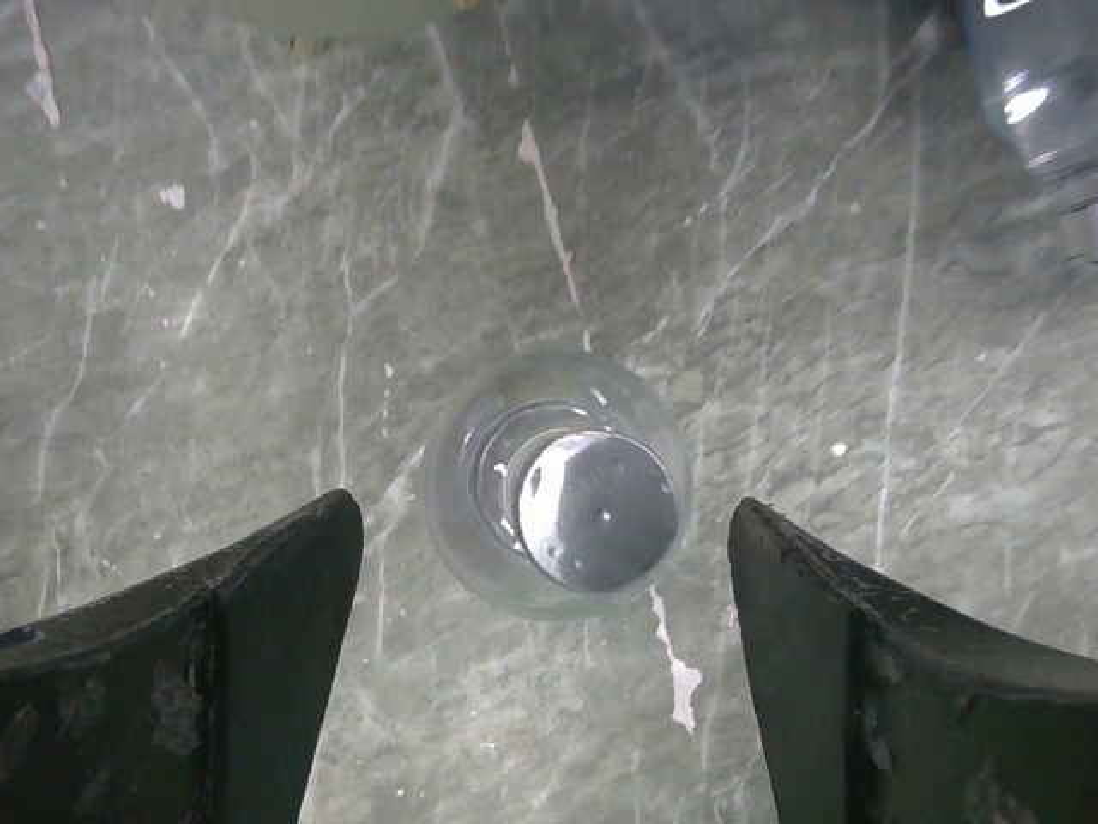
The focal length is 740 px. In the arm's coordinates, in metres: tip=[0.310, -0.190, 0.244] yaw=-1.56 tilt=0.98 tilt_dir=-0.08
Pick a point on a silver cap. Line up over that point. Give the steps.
Silver cap: pixel (594, 502)
Where the gripper would land: (544, 503)
Error right in the picture ≈ 0.010 m
Error up in the picture ≈ 0.001 m
Picture right, in the arm's axes = (cos(yaw), sin(yaw)) = (cos(-1.56), sin(-1.56)) = (0.011, -1.000)
Picture up, in the arm's axes = (-sin(yaw), cos(yaw)) = (1.000, 0.011)
Move = error right * picture right + error up * picture up = 0.010 * (0.011, -1.000) + 0.001 * (1.000, 0.011) = (0.001, -0.010) m
Target = tip + move = (0.310, -0.190) + (0.001, -0.010) = (0.311, -0.200) m
Length of the move = sqrt(0.001^2 + (-0.010)^2) = 0.010 m
Already lined up (within 0.02 m)? 0.010 < 0.02, so yes
